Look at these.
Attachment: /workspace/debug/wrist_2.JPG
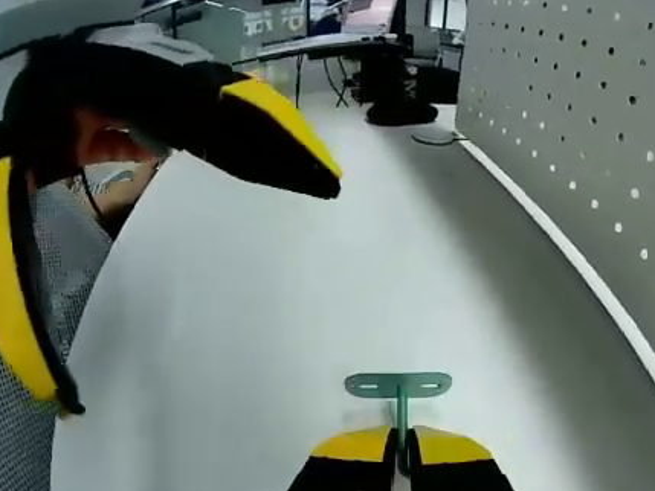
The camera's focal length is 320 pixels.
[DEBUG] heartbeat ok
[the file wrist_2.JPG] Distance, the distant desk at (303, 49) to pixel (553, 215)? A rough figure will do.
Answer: roughly 0.50 m
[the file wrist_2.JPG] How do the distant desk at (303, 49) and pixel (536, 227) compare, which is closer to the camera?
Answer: pixel (536, 227)
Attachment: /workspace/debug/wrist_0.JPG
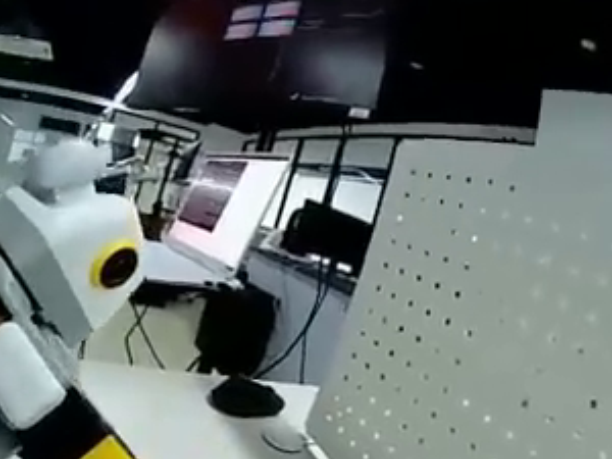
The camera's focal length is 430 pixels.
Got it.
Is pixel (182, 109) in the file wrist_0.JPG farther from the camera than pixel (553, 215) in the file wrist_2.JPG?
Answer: yes
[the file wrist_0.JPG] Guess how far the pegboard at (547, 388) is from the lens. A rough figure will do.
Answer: roughly 0.26 m
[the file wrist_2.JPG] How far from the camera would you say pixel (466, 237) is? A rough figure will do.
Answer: roughly 0.22 m
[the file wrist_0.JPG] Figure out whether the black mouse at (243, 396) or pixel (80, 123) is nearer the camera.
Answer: the black mouse at (243, 396)
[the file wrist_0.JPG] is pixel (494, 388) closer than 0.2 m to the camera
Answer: no
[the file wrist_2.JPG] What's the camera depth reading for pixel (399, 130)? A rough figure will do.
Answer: roughly 0.39 m
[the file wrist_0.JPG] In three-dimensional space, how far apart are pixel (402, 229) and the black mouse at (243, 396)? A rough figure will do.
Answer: roughly 0.29 m
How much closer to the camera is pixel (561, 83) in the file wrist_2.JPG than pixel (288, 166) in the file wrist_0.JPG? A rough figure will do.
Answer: 0.58 m
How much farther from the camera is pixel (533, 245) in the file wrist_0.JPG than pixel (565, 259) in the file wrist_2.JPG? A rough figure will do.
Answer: 0.12 m
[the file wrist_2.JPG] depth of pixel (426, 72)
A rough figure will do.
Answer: roughly 2.24 m
